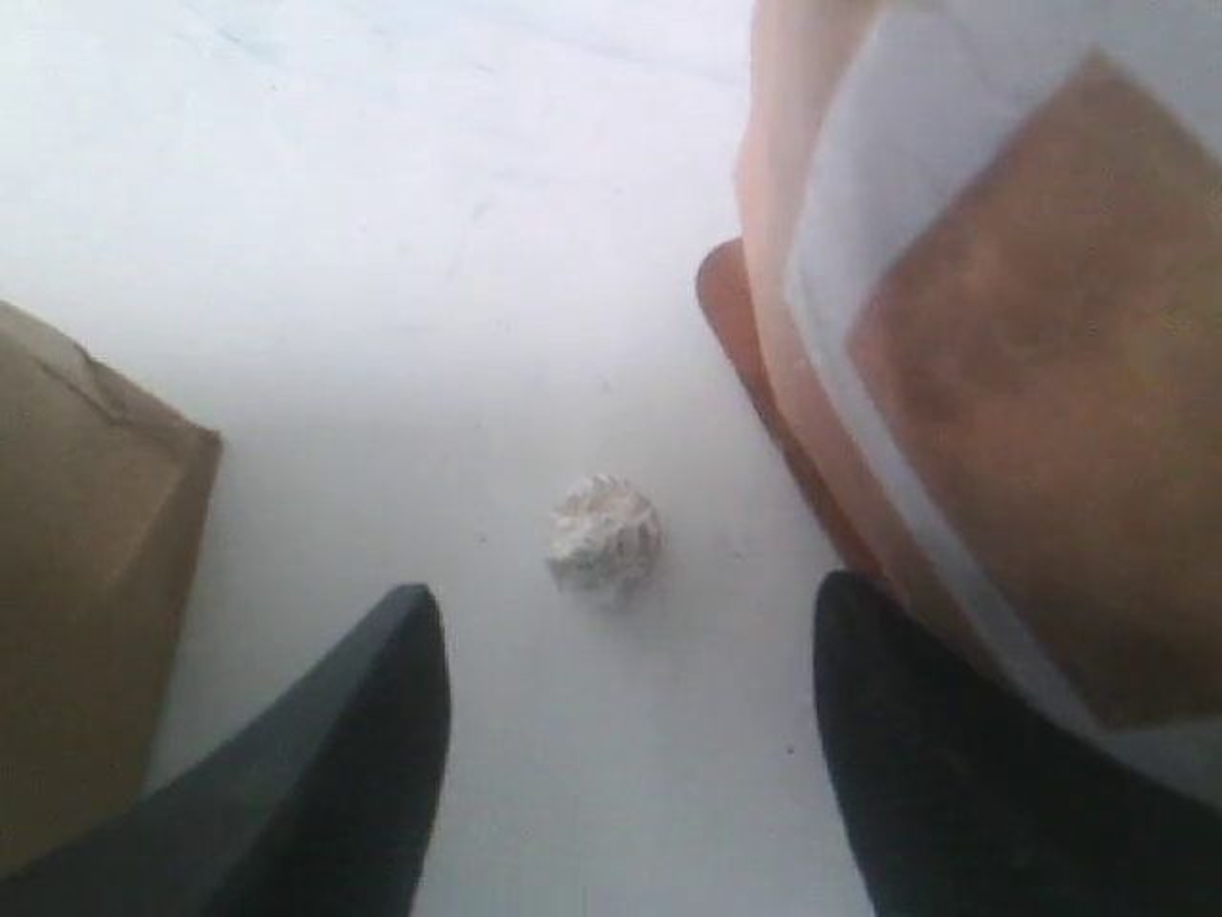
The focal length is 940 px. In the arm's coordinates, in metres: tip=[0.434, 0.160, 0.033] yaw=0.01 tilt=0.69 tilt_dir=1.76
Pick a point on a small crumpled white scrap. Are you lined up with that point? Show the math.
Small crumpled white scrap: pixel (604, 535)
Going straight down, the gripper lands at: (622, 676)
Offset right in the picture ≈ -0.004 m
Offset up in the picture ≈ 0.021 m
Picture right, in the arm's axes = (cos(yaw), sin(yaw)) = (cos(0.01), sin(0.01)) = (1.000, 0.010)
Picture up, in the arm's axes = (-sin(yaw), cos(yaw)) = (-0.010, 1.000)
Move = offset right * picture right + offset up * picture up = -0.004 * (1.000, 0.010) + 0.021 * (-0.010, 1.000) = (-0.004, 0.021) m
Goal = tip + move = (0.434, 0.160) + (-0.004, 0.021) = (0.430, 0.181) m
Distance to move = sqrt((-0.004)^2 + 0.021^2) = 0.021 m
Lined up (within 0.02 m)? 0.021 >= 0.02, so no
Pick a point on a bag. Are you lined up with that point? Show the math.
Bag: pixel (75, 574)
Going straight down, the gripper lands at: (622, 676)
Offset right in the picture ≈ -0.081 m
Offset up in the picture ≈ 0.013 m
Picture right, in the arm's axes = (cos(yaw), sin(yaw)) = (cos(0.01), sin(0.01)) = (1.000, 0.010)
Picture up, in the arm's axes = (-sin(yaw), cos(yaw)) = (-0.010, 1.000)
Move = offset right * picture right + offset up * picture up = -0.081 * (1.000, 0.010) + 0.013 * (-0.010, 1.000) = (-0.081, 0.012) m
Goal = tip + move = (0.434, 0.160) + (-0.081, 0.012) = (0.353, 0.172) m
Distance to move = sqrt((-0.081)^2 + 0.012^2) = 0.082 m
Lined up (within 0.02 m)? 0.082 >= 0.02, so no
